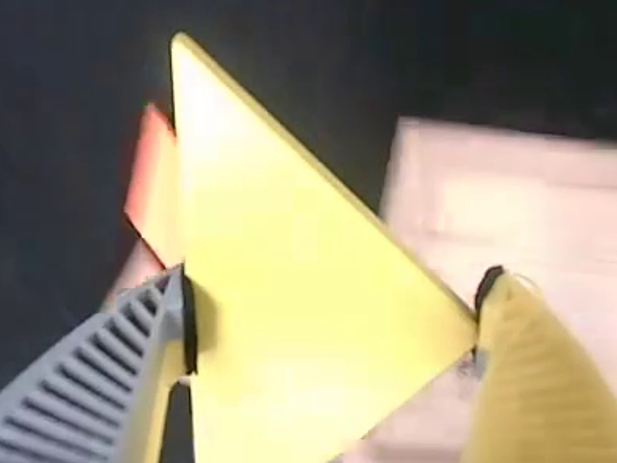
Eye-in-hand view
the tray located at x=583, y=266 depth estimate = 22 cm
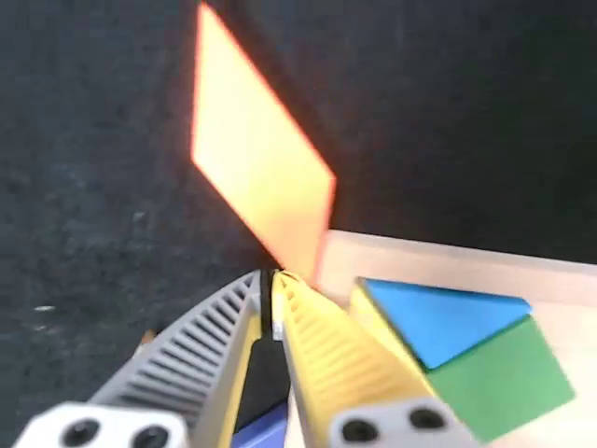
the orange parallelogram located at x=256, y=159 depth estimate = 10 cm
